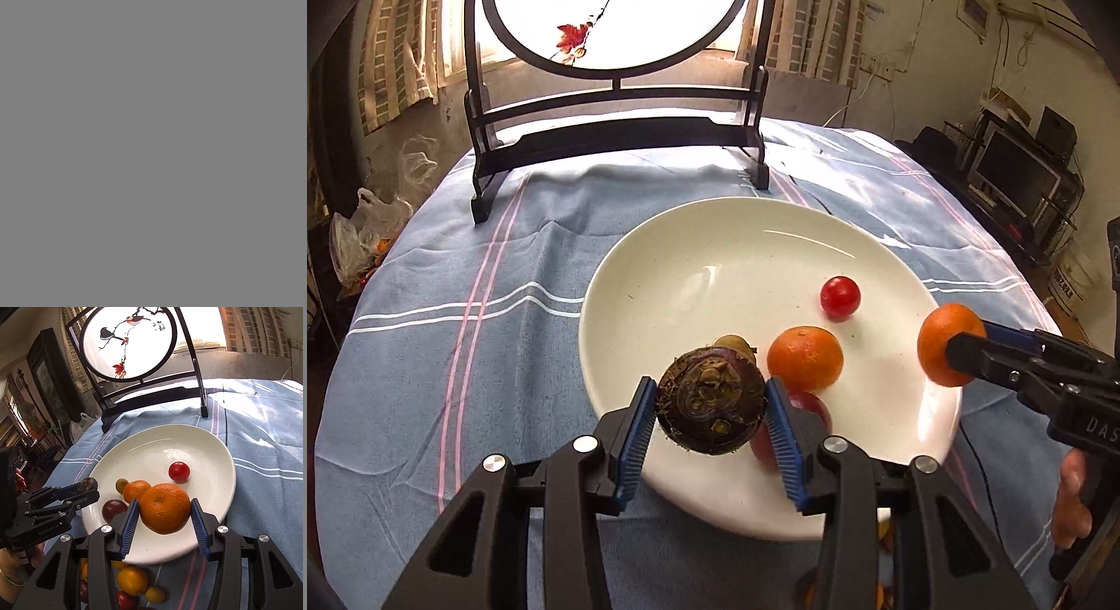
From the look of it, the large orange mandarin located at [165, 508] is 4.1 inches from the camera.
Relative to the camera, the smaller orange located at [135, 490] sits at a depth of 7.6 inches.
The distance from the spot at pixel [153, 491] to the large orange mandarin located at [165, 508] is 0.7 inches.
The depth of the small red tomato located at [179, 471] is 8.0 inches.
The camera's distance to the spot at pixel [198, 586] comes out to 4.2 inches.
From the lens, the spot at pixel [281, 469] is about 6.3 inches away.
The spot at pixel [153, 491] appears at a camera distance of 4.6 inches.
